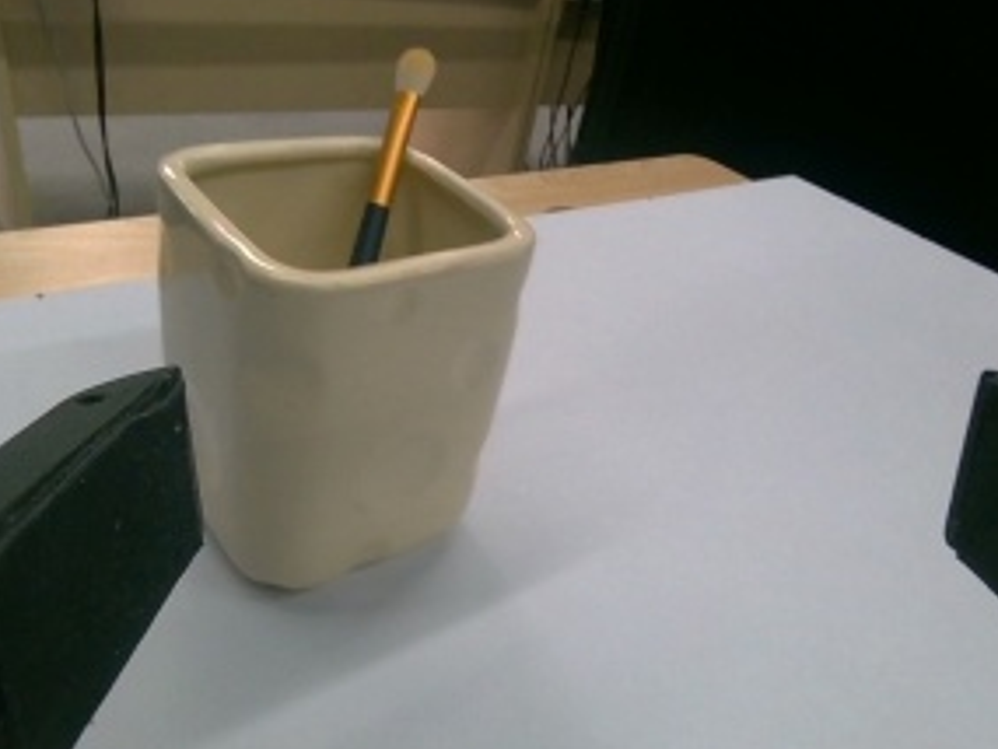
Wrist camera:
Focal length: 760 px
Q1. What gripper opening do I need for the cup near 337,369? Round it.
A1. Roughly 9 cm

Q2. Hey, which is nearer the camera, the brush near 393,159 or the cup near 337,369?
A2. The cup

